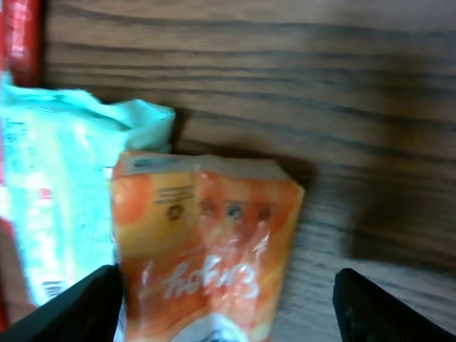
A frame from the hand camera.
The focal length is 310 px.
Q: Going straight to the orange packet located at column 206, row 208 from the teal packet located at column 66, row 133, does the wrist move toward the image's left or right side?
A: Right.
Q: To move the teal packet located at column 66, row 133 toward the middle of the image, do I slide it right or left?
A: Right.
